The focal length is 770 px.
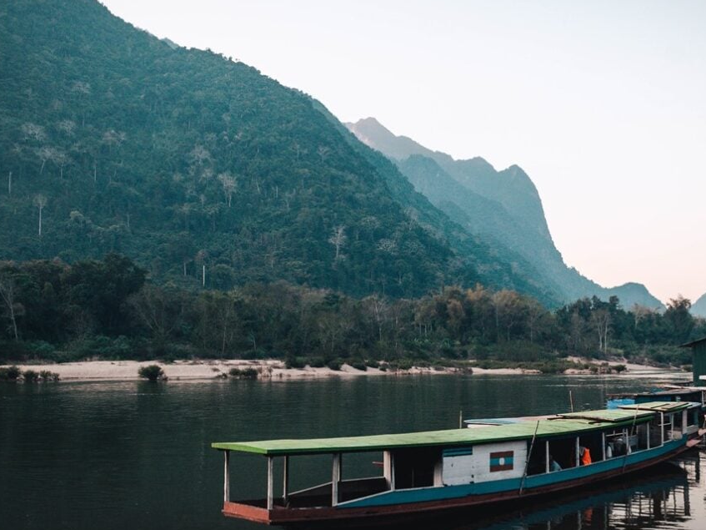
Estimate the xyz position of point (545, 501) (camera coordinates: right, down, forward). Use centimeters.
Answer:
(825, 1009, 3263)

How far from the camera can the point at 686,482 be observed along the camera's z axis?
38.2m

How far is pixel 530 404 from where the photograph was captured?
7250 cm

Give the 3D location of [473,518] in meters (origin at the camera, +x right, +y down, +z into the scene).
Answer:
(4.67, 9.74, 29.52)

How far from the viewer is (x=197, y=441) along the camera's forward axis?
49.2 m

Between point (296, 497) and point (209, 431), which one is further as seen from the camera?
point (209, 431)

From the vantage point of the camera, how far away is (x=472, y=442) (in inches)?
1146

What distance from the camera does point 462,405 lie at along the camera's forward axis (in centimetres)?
7214

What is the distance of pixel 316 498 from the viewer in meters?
27.1

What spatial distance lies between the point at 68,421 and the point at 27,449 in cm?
1185

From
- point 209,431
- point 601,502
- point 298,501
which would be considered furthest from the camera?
point 209,431

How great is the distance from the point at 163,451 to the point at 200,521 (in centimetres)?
1683

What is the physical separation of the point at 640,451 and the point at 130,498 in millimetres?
24695

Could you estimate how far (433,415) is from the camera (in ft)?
204

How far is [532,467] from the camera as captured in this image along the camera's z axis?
34085mm

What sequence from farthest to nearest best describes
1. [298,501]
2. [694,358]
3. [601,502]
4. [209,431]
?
[694,358]
[209,431]
[601,502]
[298,501]

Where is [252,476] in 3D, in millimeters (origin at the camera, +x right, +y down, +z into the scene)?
(-4927, 10384, 38420)

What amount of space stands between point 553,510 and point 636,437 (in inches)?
450

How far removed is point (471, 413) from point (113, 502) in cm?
3643

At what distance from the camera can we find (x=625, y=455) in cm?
3707

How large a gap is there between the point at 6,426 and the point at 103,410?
35.4 feet

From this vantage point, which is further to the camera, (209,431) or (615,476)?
(209,431)

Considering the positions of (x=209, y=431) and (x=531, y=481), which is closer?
(x=531, y=481)
